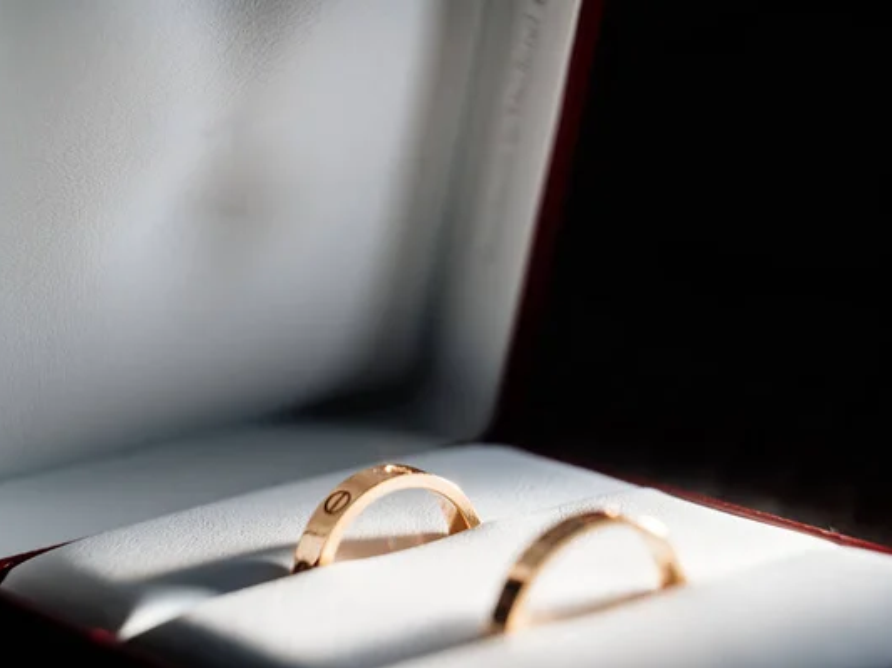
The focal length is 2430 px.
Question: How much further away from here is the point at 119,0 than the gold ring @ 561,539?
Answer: 1.6 inches

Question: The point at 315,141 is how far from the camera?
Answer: 13.5 inches

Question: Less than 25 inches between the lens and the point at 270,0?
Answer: yes

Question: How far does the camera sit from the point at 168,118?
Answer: 12.7 inches

